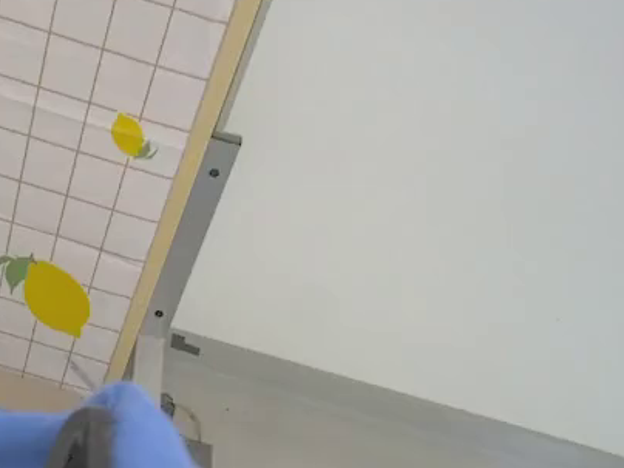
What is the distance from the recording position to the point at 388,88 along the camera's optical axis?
3.086ft

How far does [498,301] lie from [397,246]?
0.159 metres

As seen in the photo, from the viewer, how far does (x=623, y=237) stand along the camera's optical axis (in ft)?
3.485

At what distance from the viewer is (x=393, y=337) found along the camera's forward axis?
3.671 ft

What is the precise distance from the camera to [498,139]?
0.984 metres

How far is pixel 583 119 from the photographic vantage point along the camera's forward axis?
38.59 inches

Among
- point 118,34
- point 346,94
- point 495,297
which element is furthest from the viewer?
point 495,297

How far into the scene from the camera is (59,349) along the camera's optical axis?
863 mm

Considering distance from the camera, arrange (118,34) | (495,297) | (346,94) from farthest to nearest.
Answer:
1. (495,297)
2. (346,94)
3. (118,34)

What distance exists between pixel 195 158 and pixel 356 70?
247 mm

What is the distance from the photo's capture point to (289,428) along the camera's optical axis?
1.136m

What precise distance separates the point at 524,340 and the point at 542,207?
0.200m

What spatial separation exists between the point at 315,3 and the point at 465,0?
0.149 meters

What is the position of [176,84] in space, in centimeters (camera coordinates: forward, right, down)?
(72.1, -12.3, -13.8)

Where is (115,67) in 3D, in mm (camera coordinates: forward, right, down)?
(708, -177, -154)

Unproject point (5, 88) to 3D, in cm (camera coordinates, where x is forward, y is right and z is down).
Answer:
(70.4, -28.4, -14.3)

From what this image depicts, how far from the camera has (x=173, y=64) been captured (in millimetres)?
713

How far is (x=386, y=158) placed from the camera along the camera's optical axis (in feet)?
3.229

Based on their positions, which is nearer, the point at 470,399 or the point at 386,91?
the point at 386,91

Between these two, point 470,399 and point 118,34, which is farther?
point 470,399

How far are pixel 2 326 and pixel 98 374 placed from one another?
0.129m

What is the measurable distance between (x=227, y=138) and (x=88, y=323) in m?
0.272
